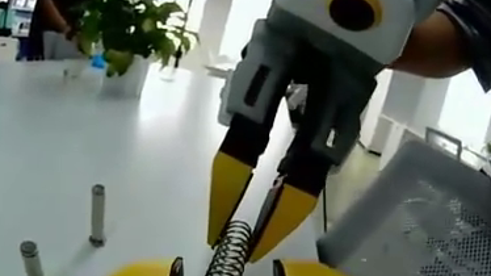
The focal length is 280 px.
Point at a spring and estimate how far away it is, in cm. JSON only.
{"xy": [229, 251], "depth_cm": 13.0}
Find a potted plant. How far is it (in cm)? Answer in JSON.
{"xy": [133, 28], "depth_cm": 67.5}
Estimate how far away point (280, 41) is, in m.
0.152
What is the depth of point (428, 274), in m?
0.159
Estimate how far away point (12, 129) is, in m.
0.382
